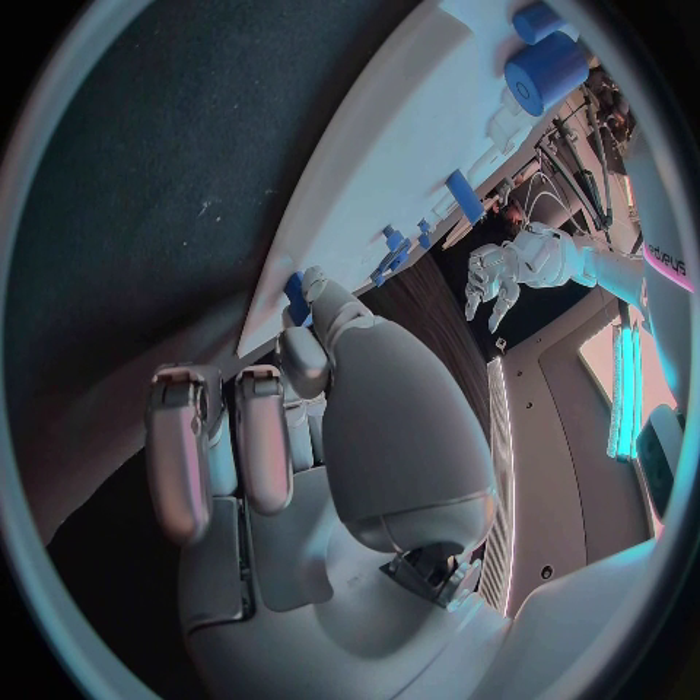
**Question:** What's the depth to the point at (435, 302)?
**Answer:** Around 198.9 cm.

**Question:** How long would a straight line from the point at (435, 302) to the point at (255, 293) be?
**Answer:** Around 218.1 cm, point to point.

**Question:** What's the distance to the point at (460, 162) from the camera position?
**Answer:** Depth: 10.9 cm.

